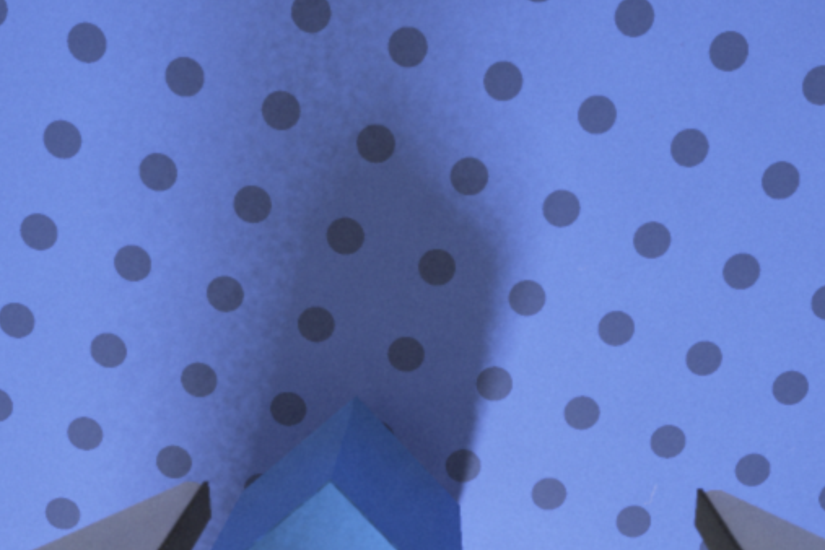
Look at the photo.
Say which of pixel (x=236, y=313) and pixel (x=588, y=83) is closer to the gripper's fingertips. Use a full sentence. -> Between pixel (x=236, y=313) and pixel (x=588, y=83), the end effector is closest to pixel (x=236, y=313).
